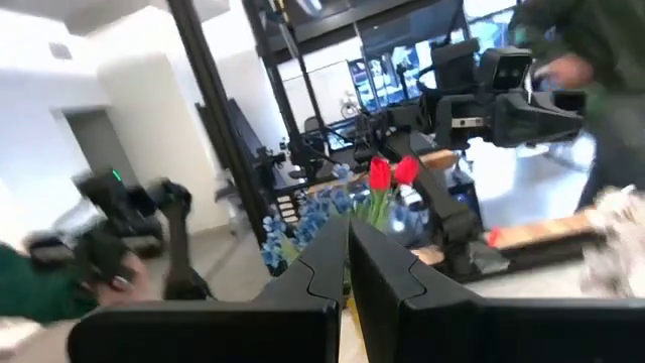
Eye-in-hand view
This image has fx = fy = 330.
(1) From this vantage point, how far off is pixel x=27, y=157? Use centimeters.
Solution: Approximately 294.3 centimeters.
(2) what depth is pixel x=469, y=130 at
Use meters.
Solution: Approximately 0.382 meters.
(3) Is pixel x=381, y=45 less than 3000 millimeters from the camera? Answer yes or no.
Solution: No.
